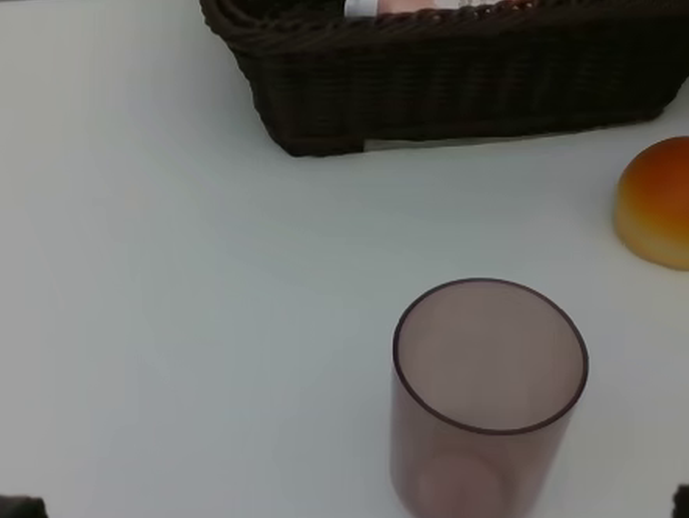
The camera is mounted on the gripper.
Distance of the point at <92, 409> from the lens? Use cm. ~42.7 centimeters.
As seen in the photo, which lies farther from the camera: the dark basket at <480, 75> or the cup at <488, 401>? The dark basket.
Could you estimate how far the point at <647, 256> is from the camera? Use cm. ~48.8 centimeters.
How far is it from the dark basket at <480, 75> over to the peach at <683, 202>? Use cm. ~12.0 centimeters.
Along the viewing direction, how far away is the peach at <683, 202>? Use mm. ~462 millimeters.
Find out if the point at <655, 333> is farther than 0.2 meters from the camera Yes.
